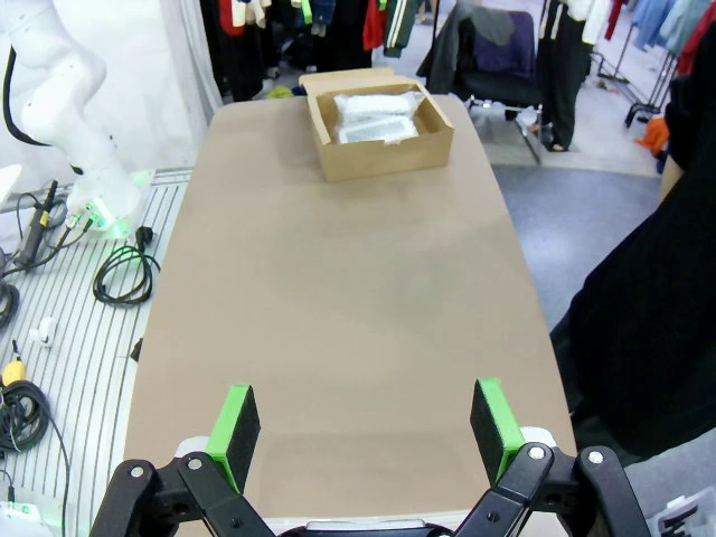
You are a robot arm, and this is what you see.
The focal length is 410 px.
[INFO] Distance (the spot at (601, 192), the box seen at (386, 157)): 195 cm.
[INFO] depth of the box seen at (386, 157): 71 cm.
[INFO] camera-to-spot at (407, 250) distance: 64 cm.
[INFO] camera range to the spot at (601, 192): 208 cm.
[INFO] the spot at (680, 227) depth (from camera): 40 cm.
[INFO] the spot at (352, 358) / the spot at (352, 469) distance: 15 cm.
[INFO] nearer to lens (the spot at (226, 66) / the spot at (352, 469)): The spot at (352, 469).
